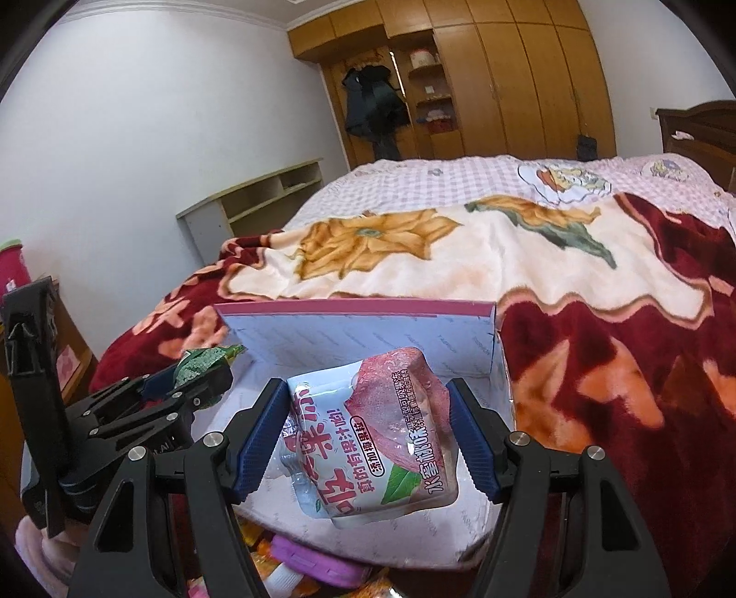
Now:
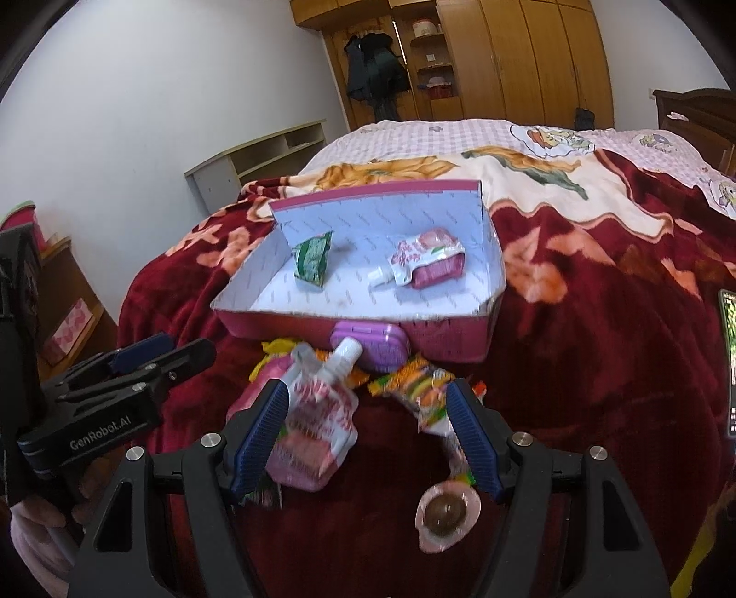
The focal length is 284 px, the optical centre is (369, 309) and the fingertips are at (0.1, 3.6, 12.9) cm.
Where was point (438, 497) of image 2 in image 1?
out of view
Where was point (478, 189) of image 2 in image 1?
[490, 314]
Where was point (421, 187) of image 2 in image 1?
[404, 309]
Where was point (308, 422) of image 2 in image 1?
out of view
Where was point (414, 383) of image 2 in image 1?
out of view
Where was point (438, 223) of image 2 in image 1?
[429, 351]
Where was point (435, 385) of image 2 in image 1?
out of view
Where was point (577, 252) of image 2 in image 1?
[618, 401]
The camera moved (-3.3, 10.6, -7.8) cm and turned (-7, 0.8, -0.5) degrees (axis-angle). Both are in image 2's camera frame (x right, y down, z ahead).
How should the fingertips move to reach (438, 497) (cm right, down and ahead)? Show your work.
In image 1: out of view, so can't triangulate
Estimated depth ≈ 14.1 cm
Right of the camera ≈ 4.2 cm
Down from the camera ≈ 11.4 cm
Offset = (right, down, depth) − fingertips = (4.2, 11.4, 14.1) − (0.1, 3.6, 12.9) = (4.1, 7.8, 1.2) cm
Would the fingertips close on that exact spot? no
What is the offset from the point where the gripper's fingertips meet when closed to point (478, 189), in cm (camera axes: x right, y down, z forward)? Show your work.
In image 1: (490, 314)
Lens distortion: too large to triangulate
Estimated depth ≈ 25.8 cm
Right of the camera ≈ 11.3 cm
Down from the camera ≈ -12.4 cm
Offset = (right, down, depth) − fingertips = (11.3, -12.4, 25.8) − (0.1, 3.6, 12.9) = (11.2, -16.0, 12.9) cm
Would the fingertips close on that exact spot? no
